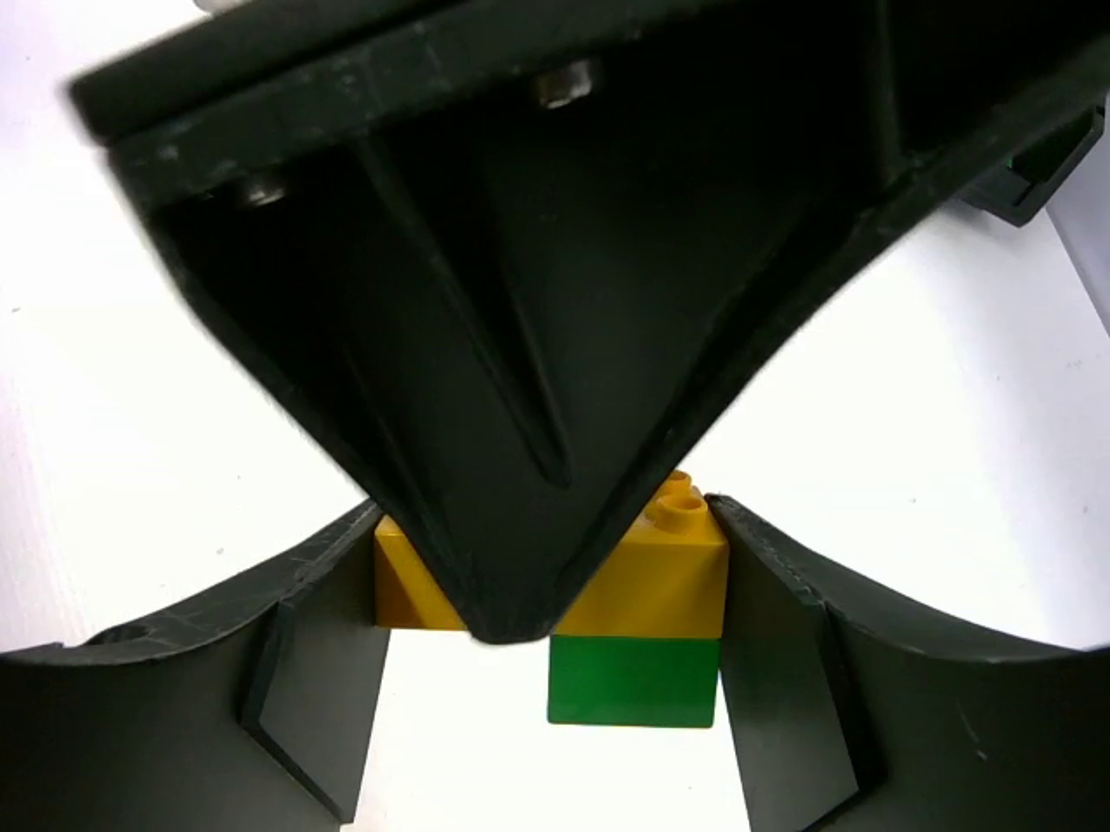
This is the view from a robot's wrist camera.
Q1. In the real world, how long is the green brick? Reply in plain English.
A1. In the real world, the longest dimension of the green brick is about 1.2 in.

